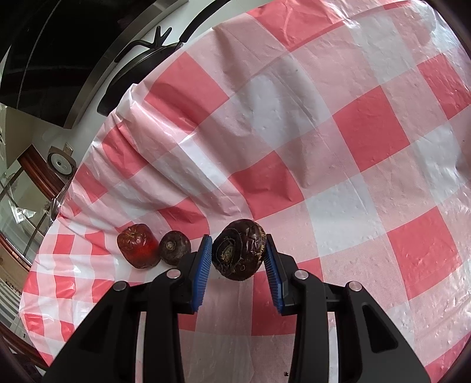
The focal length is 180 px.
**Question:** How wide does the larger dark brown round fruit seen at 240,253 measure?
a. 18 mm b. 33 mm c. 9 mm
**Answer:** b

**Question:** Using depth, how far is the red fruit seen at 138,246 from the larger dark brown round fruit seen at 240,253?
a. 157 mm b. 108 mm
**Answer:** a

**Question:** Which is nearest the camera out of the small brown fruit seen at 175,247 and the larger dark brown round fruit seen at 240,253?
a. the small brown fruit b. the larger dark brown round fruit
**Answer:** b

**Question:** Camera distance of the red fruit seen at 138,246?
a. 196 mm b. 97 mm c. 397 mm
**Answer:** a

